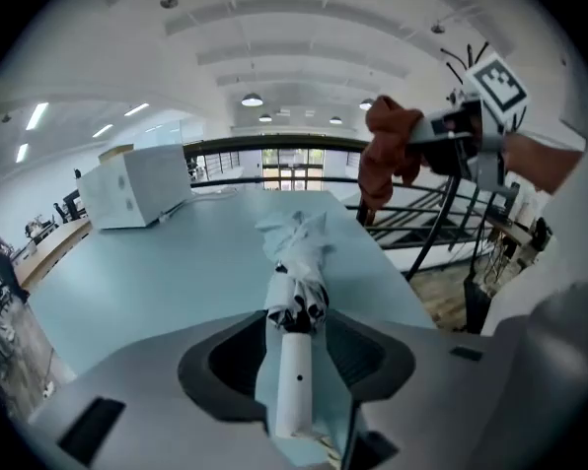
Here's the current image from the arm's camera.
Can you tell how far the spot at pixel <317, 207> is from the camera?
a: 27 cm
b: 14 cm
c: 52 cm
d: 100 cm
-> c: 52 cm
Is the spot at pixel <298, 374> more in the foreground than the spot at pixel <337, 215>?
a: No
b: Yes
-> b: Yes
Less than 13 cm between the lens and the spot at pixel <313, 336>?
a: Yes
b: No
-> b: No
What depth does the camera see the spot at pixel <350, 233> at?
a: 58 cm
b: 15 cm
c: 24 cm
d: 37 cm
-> d: 37 cm
